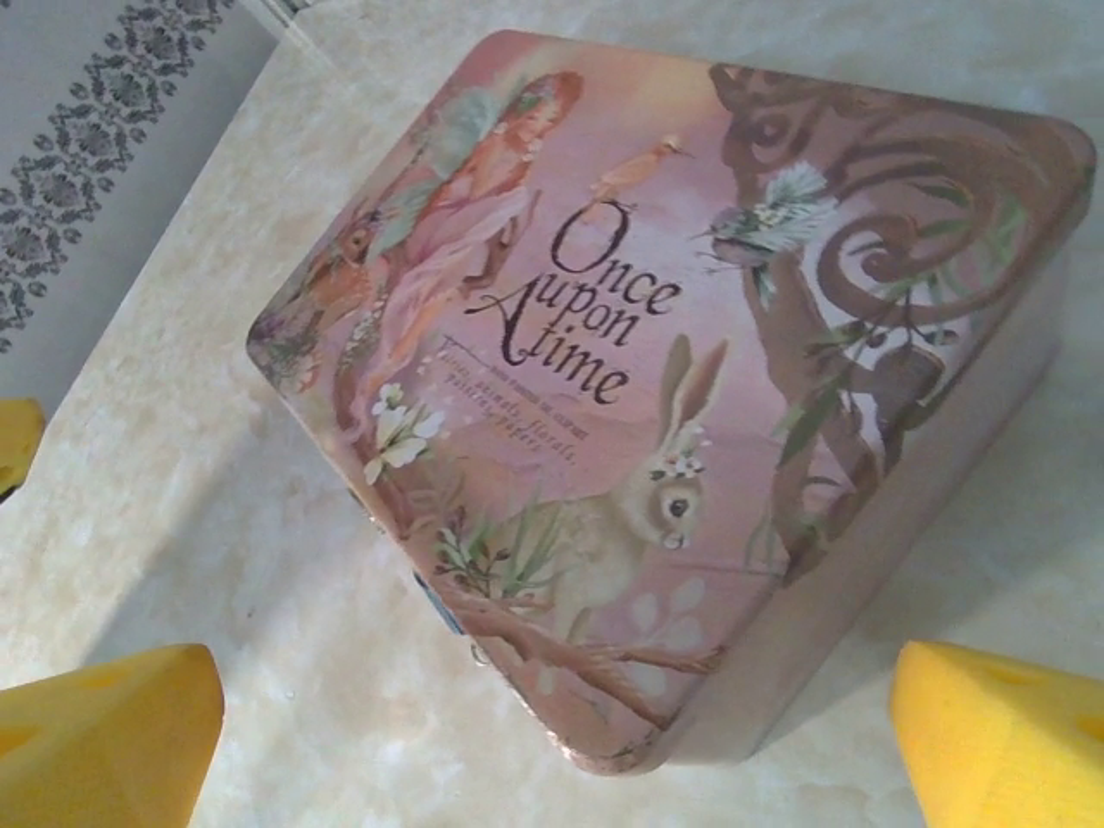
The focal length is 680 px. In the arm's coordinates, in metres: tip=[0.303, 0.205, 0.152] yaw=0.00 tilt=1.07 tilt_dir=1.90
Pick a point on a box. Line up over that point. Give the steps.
Box: pixel (658, 340)
Going straight down, the gripper lands at: (706, 720)
Offset right in the image ≈ 0.000 m
Offset up in the image ≈ 0.092 m
Image right, in the arm's axes = (cos(yaw), sin(yaw)) = (cos(0.00), sin(0.00)) = (1.000, 0.000)
Image up, in the arm's axes = (-sin(yaw), cos(yaw)) = (0.000, 1.000)
Move = offset right × image right + offset up × image up = 0.000 × (1.000, 0.000) + 0.092 × (0.000, 1.000) = (0.000, 0.092) m
New position = tip + move = (0.303, 0.205) + (0.000, 0.092) = (0.303, 0.297) m
Distance to move = √(0.000² + 0.092²) = 0.092 m
Lined up to begin with (within 0.02 m)? 0.092 ≥ 0.02, so no
